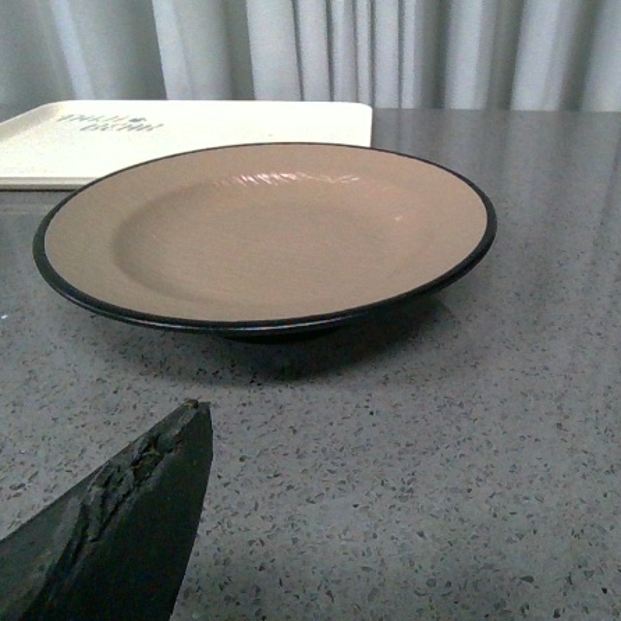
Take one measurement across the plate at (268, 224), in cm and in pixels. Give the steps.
True size: about 20.4 cm
Edge pixels: (35, 242), (492, 242)
Apparent size = 492 - 35 = 457 px
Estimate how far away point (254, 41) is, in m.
0.67
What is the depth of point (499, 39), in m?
0.68
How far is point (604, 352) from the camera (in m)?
0.26
